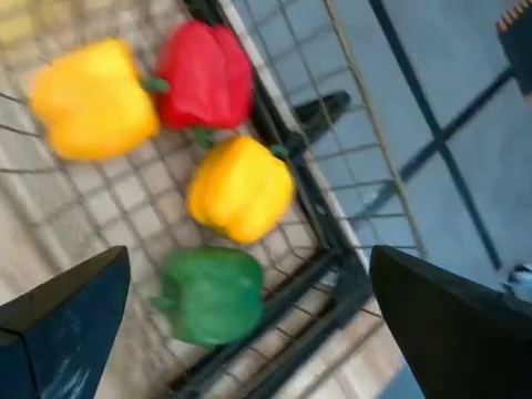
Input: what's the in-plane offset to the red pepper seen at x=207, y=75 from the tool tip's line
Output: 1.9cm to the left, 5.0cm up
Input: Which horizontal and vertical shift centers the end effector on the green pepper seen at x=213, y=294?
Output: 1.4cm to the left, 9.6cm down
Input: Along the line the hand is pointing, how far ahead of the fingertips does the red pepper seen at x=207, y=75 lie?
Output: 17.6cm
